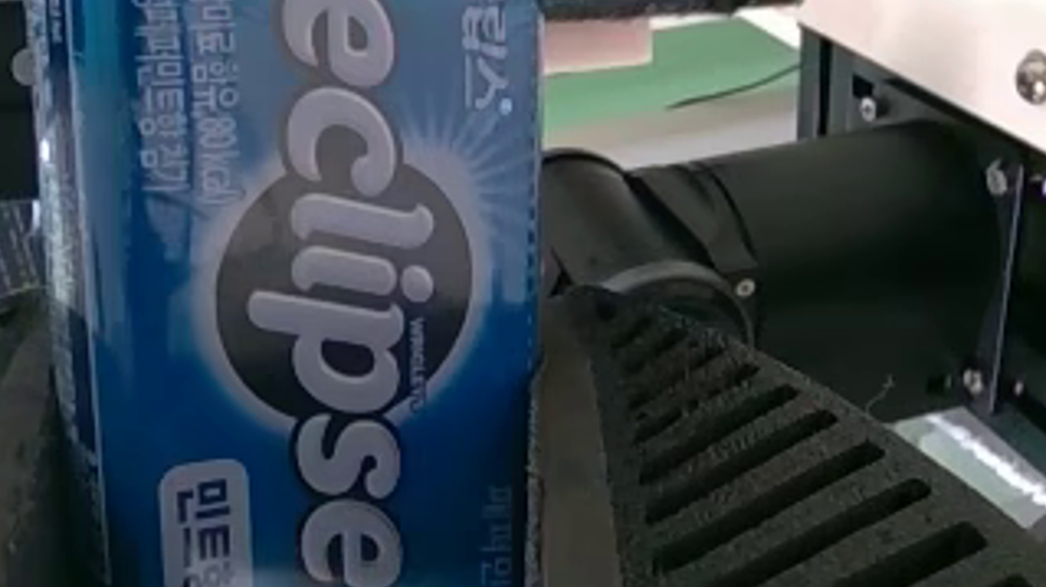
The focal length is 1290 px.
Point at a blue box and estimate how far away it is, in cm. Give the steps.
Location: (280, 4)
Edge pixels: (60, 304), (532, 304)
Size in pixels = 532 − 60 = 472 px
Physical size ≈ 3.6 cm
Depth = focal length × physical size / size in pixels = 1290 × 3.6 / 472 = 9.8 cm
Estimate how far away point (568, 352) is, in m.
0.105
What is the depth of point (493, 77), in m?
0.097
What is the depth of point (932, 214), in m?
0.413
